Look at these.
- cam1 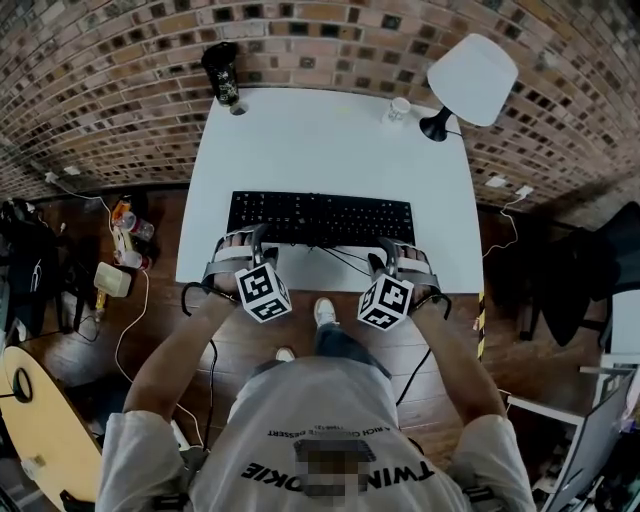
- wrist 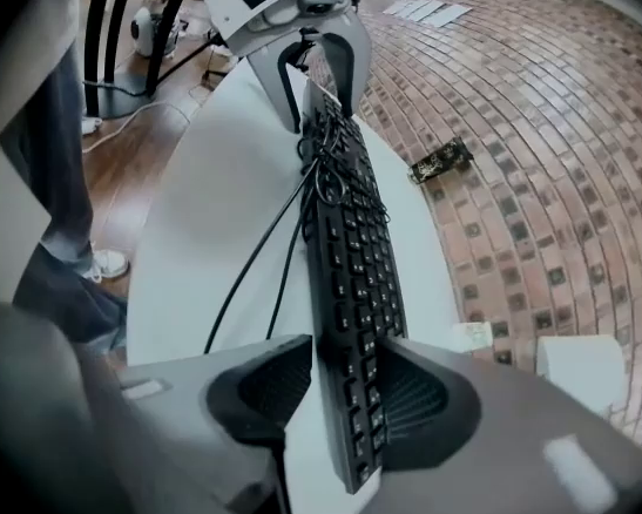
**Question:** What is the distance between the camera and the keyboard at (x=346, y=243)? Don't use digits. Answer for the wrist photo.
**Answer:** fourteen centimetres

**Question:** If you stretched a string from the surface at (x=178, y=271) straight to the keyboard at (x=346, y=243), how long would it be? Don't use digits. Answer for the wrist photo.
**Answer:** twelve centimetres

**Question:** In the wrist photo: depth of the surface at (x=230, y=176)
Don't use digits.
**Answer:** twelve centimetres

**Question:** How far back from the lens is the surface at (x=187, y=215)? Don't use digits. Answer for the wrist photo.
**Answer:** nine centimetres

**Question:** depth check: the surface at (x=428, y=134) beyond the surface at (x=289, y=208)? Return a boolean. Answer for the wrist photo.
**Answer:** true

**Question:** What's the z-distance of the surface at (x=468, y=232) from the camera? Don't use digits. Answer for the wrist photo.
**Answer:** forty-one centimetres

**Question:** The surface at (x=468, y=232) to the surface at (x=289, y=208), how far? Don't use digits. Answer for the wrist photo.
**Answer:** fifty-two centimetres

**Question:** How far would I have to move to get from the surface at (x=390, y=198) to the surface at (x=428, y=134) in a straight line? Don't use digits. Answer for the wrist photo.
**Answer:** fifty centimetres

